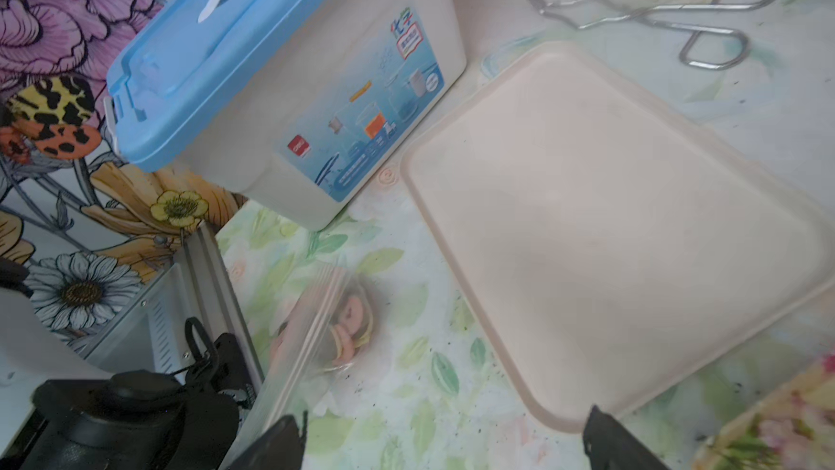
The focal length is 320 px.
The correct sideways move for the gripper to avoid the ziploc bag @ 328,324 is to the right.
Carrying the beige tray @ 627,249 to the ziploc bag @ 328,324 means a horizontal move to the left in the frame.
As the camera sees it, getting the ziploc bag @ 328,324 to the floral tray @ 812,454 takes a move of 11.3 inches right, 1.7 inches down and 3.5 inches back.
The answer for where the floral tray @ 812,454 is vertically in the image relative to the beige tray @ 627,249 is down.
